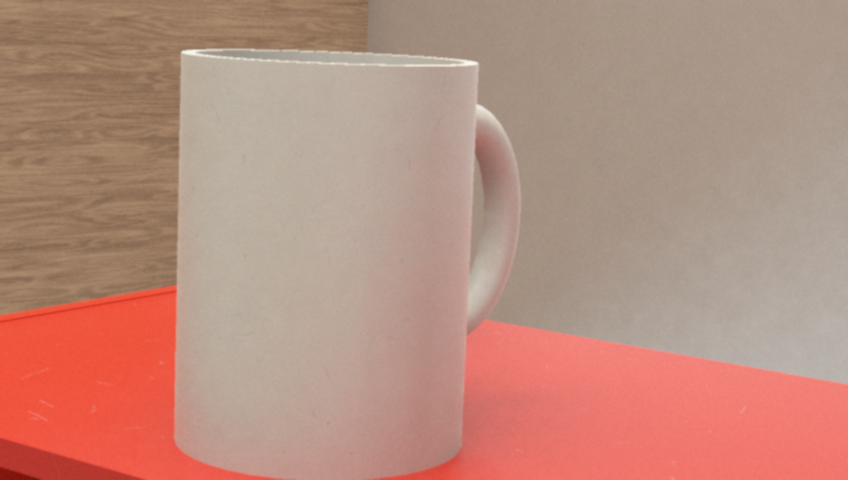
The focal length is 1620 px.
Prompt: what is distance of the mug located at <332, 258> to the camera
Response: Around 35.3 centimetres.

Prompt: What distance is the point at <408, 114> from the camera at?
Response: Close to 35.4 centimetres.

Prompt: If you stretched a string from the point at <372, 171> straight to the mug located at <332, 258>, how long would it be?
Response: Best guess: 2.1 centimetres.

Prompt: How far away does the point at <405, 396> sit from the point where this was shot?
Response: That's 36.5 centimetres.

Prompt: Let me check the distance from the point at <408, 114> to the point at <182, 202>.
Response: They're about 5.9 centimetres apart.

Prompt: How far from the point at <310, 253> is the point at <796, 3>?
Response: ~300.0 centimetres

